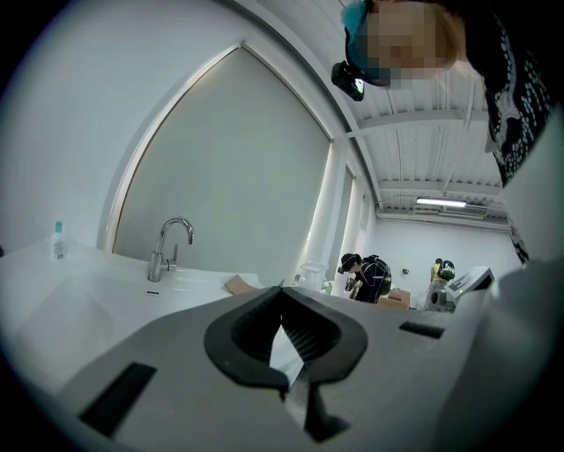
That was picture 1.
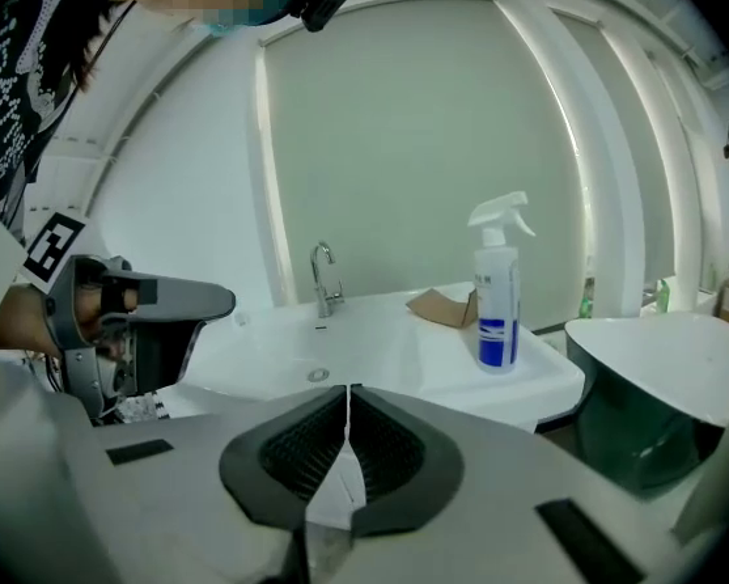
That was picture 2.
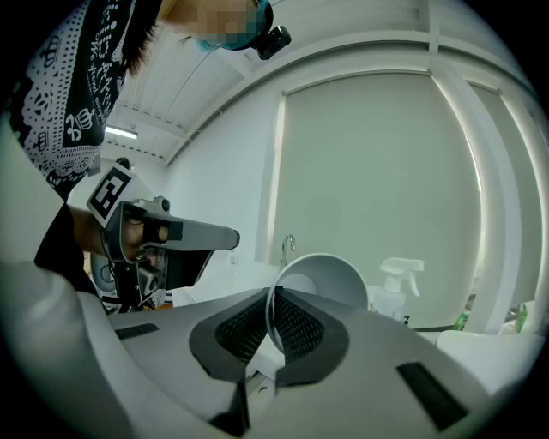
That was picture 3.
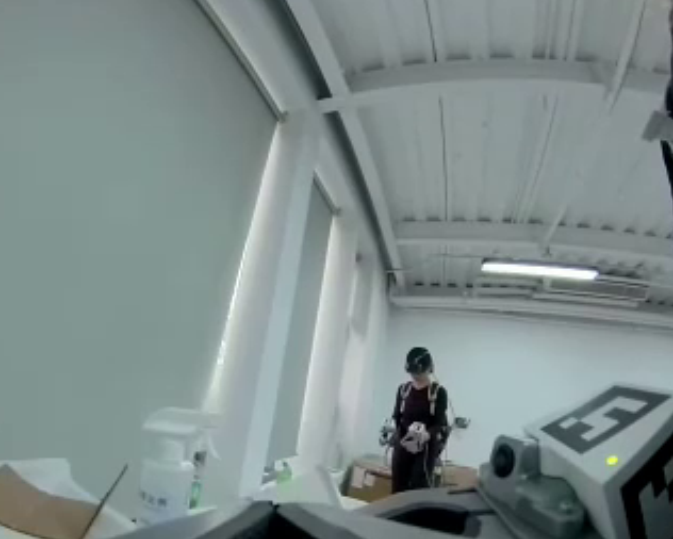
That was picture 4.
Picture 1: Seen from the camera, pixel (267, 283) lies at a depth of 111.7 cm.
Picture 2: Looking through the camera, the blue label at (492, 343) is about 24.7 cm away.
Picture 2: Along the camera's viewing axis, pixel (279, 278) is 84.5 cm out.
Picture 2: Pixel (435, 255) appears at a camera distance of 81.8 cm.
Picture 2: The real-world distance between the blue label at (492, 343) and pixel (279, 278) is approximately 83.8 cm.
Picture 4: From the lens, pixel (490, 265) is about 312.3 cm away.
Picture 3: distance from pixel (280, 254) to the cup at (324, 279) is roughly 83.2 cm
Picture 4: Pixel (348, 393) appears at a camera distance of 284.6 cm.
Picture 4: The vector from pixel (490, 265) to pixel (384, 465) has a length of 216.0 cm.
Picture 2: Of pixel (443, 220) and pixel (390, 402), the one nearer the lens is pixel (390, 402).
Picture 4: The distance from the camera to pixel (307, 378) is 217.7 cm.
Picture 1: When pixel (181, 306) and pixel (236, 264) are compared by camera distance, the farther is pixel (236, 264).
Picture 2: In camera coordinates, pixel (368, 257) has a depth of 85.7 cm.
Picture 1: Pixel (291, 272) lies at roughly 134.7 cm from the camera.
